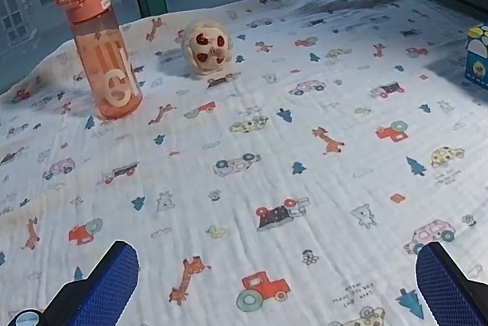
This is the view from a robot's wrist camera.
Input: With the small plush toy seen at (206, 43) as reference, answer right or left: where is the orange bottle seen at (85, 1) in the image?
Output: Left
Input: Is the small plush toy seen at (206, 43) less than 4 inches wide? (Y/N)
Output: Y
